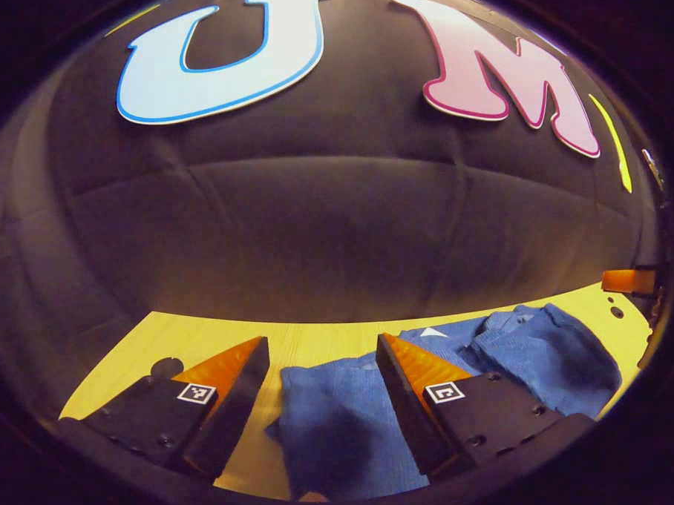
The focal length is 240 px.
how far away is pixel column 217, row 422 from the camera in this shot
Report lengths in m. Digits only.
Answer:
0.057
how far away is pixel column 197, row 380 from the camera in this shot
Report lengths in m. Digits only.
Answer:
0.078
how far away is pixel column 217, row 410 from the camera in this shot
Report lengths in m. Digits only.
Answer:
0.062
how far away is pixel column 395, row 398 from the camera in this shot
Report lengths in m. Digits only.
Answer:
0.092
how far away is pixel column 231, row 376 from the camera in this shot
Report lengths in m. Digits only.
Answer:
0.087
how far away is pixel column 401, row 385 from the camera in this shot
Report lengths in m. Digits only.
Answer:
0.091
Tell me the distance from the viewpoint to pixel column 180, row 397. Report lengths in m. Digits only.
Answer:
0.057
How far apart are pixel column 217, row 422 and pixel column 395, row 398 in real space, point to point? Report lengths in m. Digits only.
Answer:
0.081
